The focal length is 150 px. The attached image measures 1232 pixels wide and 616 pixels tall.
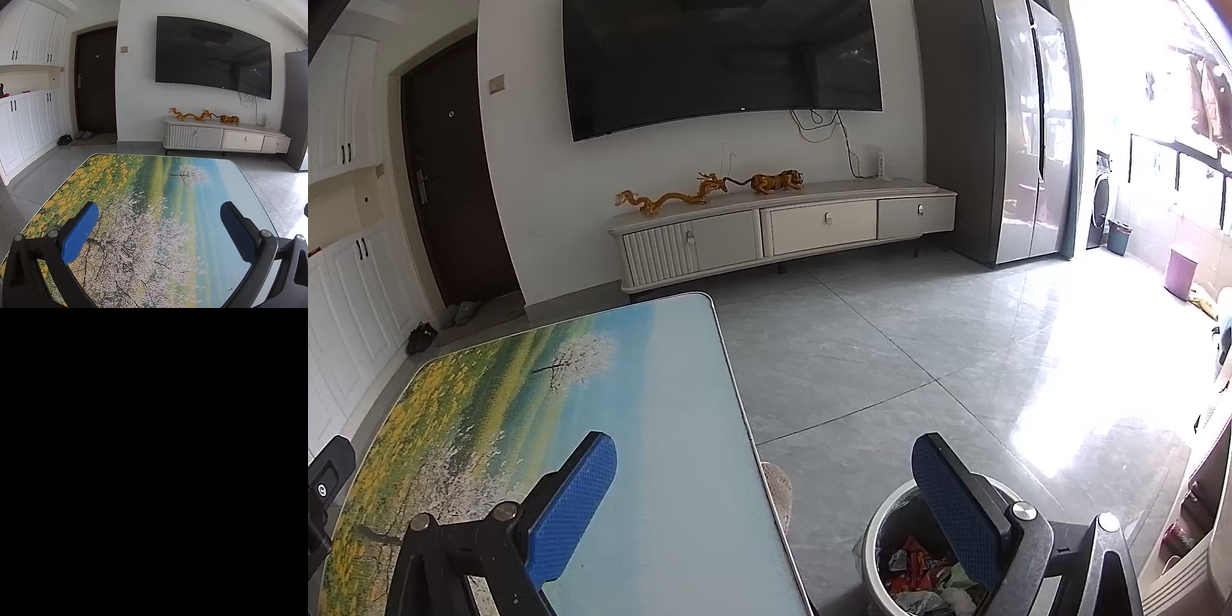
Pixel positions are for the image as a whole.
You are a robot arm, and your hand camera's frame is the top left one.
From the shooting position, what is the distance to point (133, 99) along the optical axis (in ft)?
5.402

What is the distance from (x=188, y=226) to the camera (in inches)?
10.42

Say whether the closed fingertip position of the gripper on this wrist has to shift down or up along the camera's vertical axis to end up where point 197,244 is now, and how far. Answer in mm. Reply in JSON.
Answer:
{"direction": "down", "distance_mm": 127}

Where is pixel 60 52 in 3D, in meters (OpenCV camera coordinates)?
(-1.593, -1.728, 1.633)

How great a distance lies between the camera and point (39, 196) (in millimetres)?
968

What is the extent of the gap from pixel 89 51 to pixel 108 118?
133.5 cm

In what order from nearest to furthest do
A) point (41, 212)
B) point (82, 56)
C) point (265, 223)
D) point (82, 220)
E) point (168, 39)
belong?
point (82, 220), point (265, 223), point (41, 212), point (168, 39), point (82, 56)

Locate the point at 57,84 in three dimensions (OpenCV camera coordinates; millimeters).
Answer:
(-1682, -1218, 1912)

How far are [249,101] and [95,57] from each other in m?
2.504

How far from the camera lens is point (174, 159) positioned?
53.9 cm

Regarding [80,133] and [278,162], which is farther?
[80,133]

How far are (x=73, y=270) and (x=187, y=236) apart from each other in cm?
22.4

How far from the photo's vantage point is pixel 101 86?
2149 millimetres

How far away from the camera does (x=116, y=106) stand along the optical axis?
1.705 m

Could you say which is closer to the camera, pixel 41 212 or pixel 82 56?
pixel 41 212

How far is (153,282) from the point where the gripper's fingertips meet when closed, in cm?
15.9

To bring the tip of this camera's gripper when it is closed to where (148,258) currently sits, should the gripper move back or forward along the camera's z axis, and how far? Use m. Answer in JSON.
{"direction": "forward", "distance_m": 0.071}

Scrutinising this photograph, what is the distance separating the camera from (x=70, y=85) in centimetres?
203.0

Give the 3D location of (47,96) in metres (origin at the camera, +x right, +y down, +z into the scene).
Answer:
(-1.621, -0.887, 1.636)

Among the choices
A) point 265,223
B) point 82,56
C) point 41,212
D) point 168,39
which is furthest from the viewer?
point 82,56

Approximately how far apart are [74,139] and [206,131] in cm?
213.2

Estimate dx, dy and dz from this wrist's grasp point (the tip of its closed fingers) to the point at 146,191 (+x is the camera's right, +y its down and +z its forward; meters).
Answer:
(-0.025, 0.058, 0.245)

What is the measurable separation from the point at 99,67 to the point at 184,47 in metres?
1.474

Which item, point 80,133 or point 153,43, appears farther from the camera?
point 80,133

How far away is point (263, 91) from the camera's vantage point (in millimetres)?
1397

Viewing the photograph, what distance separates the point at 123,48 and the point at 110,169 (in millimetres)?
1638

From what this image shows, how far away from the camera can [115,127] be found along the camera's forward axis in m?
2.394
